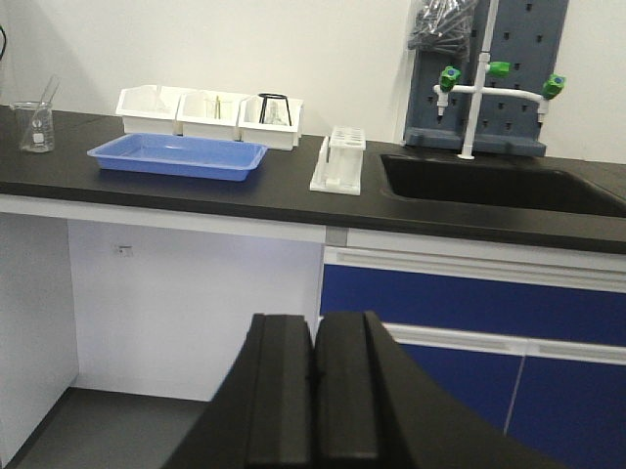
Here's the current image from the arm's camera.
The distance from the camera to the spot at (223, 410) comes out to 8 cm.
Straight-line distance, the spot at (514, 223) to the spot at (397, 249): 21 cm.
From the camera's viewpoint, the farther of the spot at (379, 230) and the spot at (130, 281) is the spot at (130, 281).
In camera coordinates, the spot at (397, 249) has a depth of 86 cm.
Of the spot at (514, 223) and the spot at (29, 373), the camera is closer to the spot at (514, 223).
The spot at (491, 90) lies at roughly 129 cm from the camera.
Measured point to point, the spot at (130, 281) and the spot at (223, 410) are 133 cm apart.
